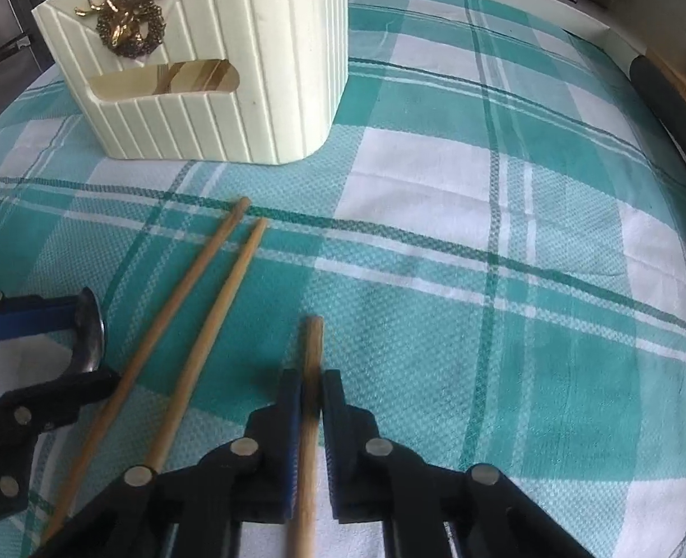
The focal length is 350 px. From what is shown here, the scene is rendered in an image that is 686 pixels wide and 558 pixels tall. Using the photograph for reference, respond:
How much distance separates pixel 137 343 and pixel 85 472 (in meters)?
0.066

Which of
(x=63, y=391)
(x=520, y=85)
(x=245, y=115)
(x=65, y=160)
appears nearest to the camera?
(x=63, y=391)

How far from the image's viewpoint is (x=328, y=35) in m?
0.141

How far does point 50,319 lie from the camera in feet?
0.371

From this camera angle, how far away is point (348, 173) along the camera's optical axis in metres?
0.178

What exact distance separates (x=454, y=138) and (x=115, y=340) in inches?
8.55

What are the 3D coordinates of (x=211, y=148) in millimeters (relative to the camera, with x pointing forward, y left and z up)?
(171, 71, 73)

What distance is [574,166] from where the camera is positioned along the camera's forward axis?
19.3 cm

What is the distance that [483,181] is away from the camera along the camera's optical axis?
0.587 ft

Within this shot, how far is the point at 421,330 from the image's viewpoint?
0.451ft

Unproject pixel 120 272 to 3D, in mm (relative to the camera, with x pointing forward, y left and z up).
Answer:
(146, 110, 4)

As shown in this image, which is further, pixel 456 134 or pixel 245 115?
pixel 456 134

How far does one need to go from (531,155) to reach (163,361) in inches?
9.50

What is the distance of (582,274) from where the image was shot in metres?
0.153

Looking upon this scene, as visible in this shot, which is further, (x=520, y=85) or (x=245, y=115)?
(x=520, y=85)

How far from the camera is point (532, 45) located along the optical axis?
30.3 cm

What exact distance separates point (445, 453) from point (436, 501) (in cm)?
5.9
